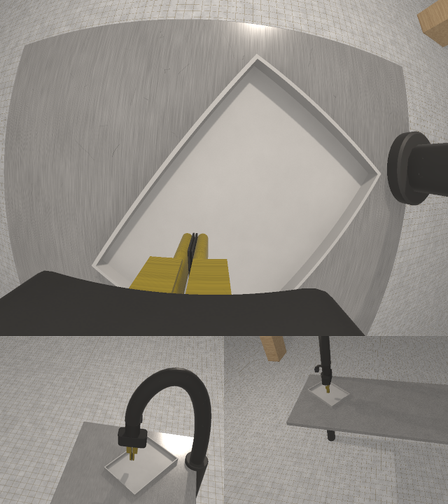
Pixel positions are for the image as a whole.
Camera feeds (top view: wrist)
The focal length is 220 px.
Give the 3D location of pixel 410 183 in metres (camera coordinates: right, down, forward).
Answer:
(0.211, 0.018, 0.183)

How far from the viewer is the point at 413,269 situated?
1.157 meters

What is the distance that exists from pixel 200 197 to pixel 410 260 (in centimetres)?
188.9

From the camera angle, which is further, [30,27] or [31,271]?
[30,27]

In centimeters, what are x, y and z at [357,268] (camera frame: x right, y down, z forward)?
(15.7, 11.8, 20.4)

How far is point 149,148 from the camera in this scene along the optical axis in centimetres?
18.7

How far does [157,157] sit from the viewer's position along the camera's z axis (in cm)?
18.8

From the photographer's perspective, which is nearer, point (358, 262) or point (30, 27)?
point (358, 262)

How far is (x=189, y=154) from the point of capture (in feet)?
0.612

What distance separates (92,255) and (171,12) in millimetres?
1289

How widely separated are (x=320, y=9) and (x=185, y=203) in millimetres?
1522

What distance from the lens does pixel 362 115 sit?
7.84 inches

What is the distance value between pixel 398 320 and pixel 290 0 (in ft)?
8.922

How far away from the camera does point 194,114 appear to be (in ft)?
0.619

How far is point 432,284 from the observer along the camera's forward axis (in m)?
1.193

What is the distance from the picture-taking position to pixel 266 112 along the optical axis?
7.46 inches

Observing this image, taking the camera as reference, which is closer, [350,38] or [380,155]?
[380,155]
